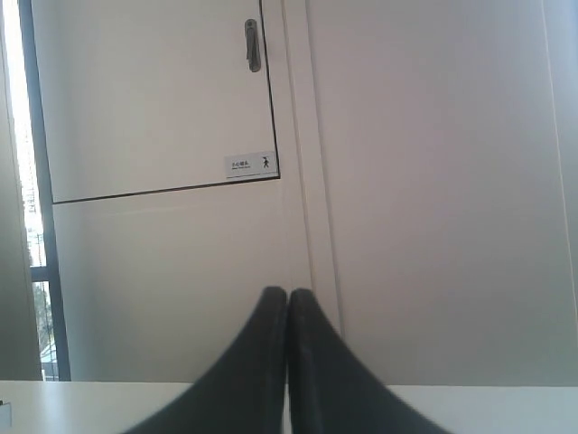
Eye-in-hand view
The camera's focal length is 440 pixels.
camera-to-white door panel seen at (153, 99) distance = 117.2 cm
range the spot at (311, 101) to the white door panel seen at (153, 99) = 43.0 cm
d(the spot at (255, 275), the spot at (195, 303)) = 18.5 cm
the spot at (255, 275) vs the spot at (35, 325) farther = The spot at (35, 325)
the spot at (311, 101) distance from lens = 104.2 cm
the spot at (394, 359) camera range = 101.6 cm
